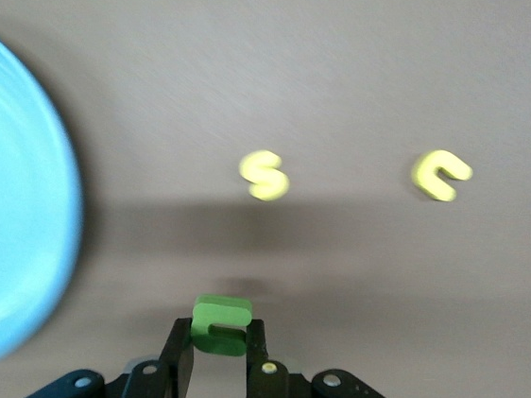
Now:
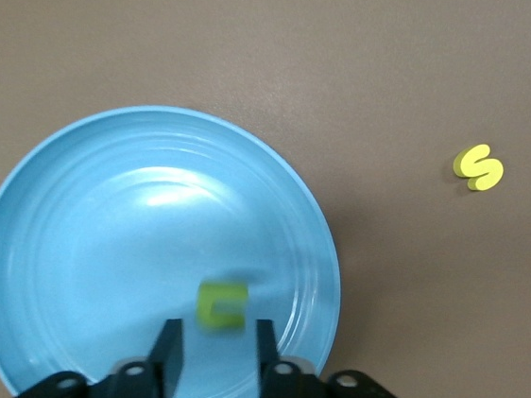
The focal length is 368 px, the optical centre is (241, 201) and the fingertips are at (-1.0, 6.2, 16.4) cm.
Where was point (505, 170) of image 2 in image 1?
[291, 187]
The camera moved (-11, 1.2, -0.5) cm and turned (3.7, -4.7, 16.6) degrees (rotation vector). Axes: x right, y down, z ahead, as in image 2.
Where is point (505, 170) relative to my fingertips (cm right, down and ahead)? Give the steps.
Same point in image 1: (291, 187)
Lens distortion: small
With the camera's turn undone = (291, 187) rotated by (-3.7, 4.7, -16.6) degrees = (319, 192)
Parallax in x = 319 - 505 = -186 px
Pixels from centre = 319 - 241 = 78 px
Depth = (focal length * move right - pixels from centre * move ahead) / parallax = (368 * (-11) - 78 * (-0.5)) / (-186) = (-4048 - (-39)) / (-186) = -4009 / (-186) = 21.6 cm
Right of the camera ~ 15.8 cm
Down from the camera ~ -1.8 cm
From the fingertips = (right, down, depth) - fingertips = (15.8, -1.8, 21.6) - (-1.0, 6.2, 16.4) = (16.8, -8.0, 5.2) cm
Would the fingertips close on that exact spot? no
